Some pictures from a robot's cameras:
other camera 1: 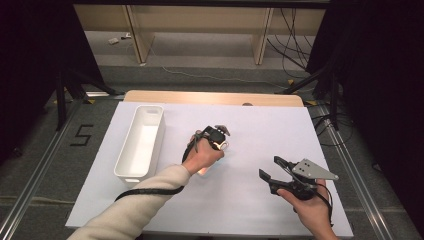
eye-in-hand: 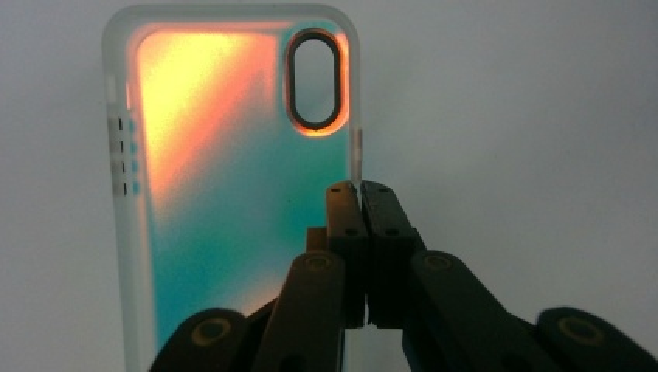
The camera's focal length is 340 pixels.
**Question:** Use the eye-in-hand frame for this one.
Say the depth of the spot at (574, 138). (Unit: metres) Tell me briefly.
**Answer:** 0.149 m or so.

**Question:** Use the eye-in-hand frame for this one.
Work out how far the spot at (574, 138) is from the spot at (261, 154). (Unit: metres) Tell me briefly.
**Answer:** Roughly 0.137 m.

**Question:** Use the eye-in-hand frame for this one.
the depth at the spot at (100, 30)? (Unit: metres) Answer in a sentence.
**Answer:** Its depth is about 0.143 m.

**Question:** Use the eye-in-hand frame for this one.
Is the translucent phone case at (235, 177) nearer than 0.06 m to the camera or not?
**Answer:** no

